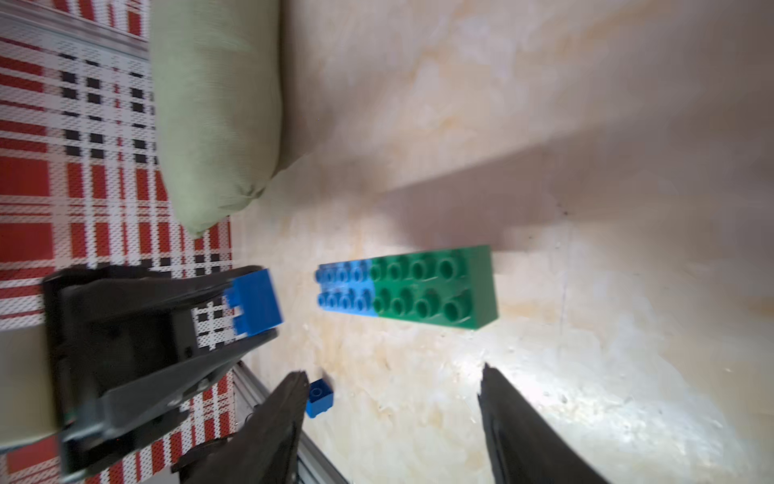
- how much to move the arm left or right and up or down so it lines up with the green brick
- Right by 2.0 centimeters; up by 1.4 centimeters.
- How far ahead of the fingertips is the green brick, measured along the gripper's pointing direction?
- 3.8 centimeters.
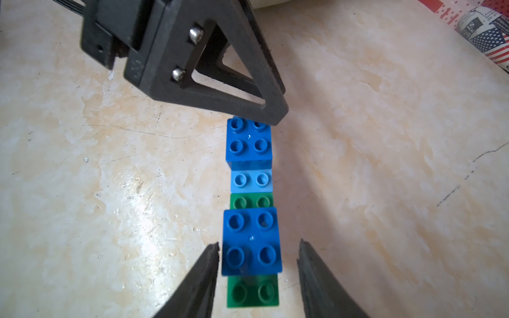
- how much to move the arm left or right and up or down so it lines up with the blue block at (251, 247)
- Left by 0.3 centimeters; up by 0.3 centimeters.
